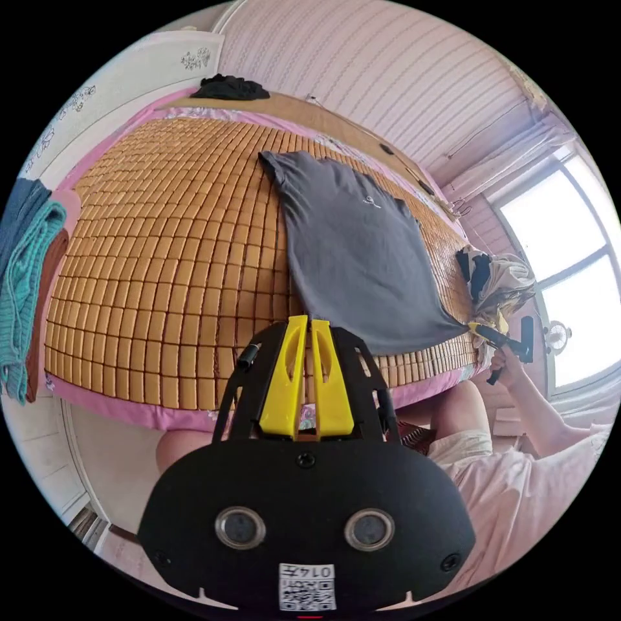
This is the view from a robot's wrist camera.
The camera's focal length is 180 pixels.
what is distance of the point at (433, 185) to the camera
Tell me briefly.
Answer: Roughly 1.110 m from the viewpoint.
please estimate depth for the point at (361, 161)
Answer in a sentence.
Answer: Its depth is about 0.607 m.
Depth to the point at (200, 297), please. Tell me briefly.
Answer: Somewhere near 0.217 m.
Kindly provide the distance between the point at (361, 161) and the point at (439, 191). Tell me briefly.
Answer: Around 1.175 m.
